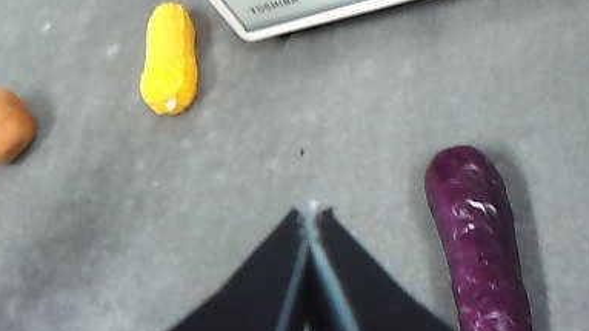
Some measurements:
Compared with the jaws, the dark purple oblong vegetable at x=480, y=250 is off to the right.
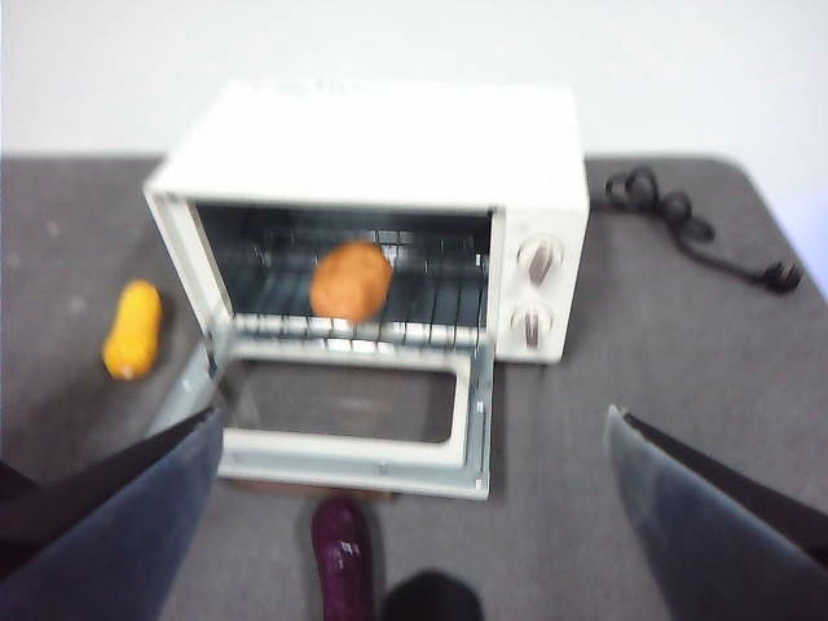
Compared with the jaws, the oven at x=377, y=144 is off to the left.
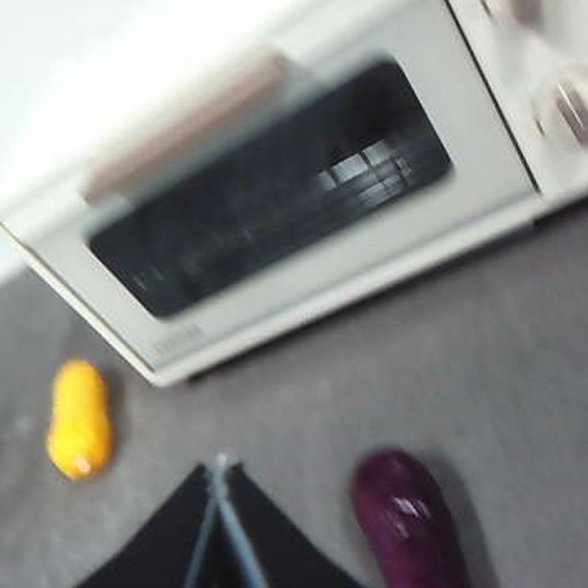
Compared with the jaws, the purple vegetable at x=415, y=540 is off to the right.
